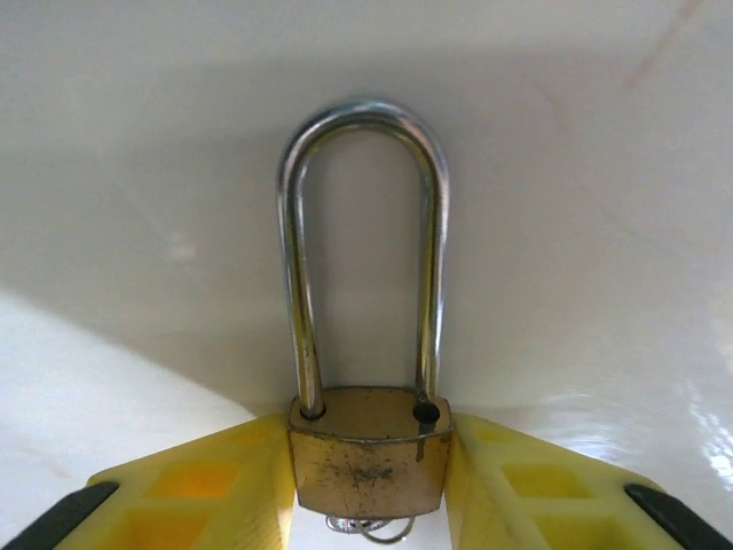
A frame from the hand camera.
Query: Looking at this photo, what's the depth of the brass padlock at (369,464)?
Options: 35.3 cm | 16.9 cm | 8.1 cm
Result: 8.1 cm
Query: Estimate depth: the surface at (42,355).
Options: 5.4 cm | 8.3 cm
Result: 8.3 cm
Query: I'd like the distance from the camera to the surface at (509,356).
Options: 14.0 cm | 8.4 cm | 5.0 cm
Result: 8.4 cm
